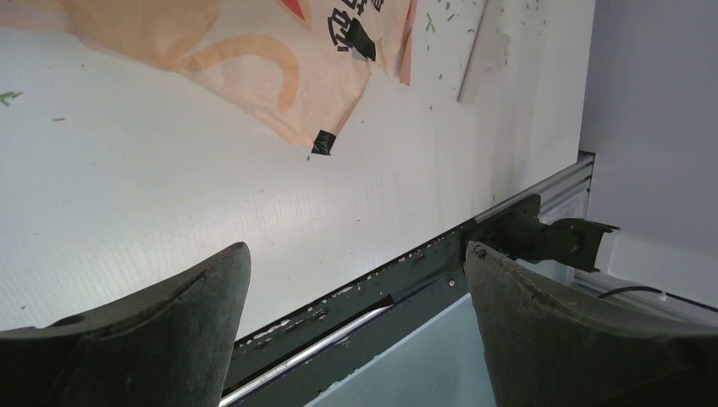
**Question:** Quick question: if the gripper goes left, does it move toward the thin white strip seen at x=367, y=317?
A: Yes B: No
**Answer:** B

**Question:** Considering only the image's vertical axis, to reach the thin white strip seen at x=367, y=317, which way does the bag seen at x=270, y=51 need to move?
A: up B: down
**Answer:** B

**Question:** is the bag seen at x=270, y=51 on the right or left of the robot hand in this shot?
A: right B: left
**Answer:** B

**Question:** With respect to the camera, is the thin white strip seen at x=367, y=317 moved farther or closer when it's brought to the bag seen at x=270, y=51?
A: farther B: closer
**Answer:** B

